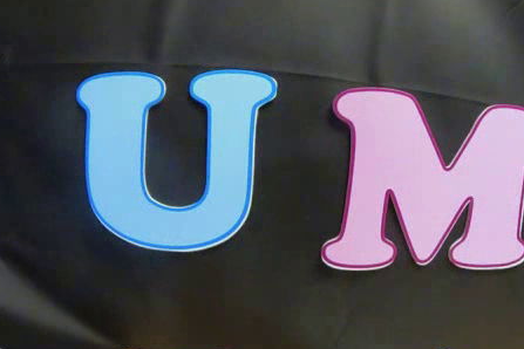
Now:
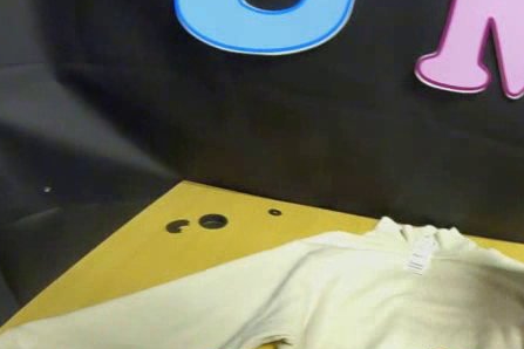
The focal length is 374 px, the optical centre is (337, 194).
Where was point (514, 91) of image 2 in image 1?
[423, 258]
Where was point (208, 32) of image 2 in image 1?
[122, 228]
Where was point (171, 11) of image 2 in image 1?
[87, 203]
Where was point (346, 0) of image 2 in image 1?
[245, 193]
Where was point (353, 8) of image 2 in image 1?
[253, 200]
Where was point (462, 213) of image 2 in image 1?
out of view
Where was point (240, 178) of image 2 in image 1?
out of view
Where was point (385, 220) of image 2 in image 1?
out of view
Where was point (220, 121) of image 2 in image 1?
[148, 302]
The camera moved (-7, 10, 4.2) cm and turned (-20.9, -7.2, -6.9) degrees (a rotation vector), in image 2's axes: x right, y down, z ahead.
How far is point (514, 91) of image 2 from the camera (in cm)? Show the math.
Same point in image 1: (423, 258)
Lens distortion: too large to triangulate
Depth ~ 52.6 cm
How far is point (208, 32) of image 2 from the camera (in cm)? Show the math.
Same point in image 1: (122, 228)
Lens distortion: too large to triangulate
Depth ~ 51.3 cm
